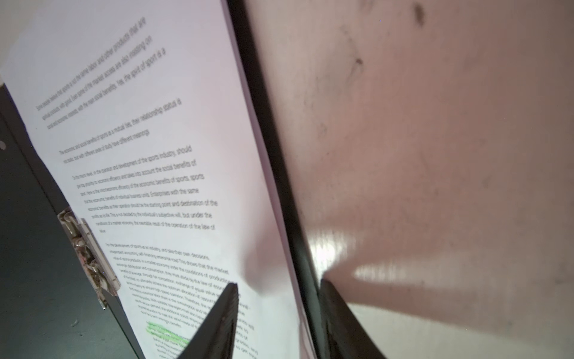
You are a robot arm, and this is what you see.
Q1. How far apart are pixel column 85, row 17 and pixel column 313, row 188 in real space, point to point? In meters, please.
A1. approximately 0.128 m

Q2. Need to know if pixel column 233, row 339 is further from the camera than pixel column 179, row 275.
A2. no

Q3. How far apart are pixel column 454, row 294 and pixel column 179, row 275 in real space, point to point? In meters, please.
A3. approximately 0.148 m

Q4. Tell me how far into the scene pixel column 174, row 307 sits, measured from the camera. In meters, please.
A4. approximately 0.160 m

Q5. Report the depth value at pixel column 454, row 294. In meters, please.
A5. approximately 0.070 m

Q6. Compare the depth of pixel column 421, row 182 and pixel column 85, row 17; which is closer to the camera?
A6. pixel column 421, row 182

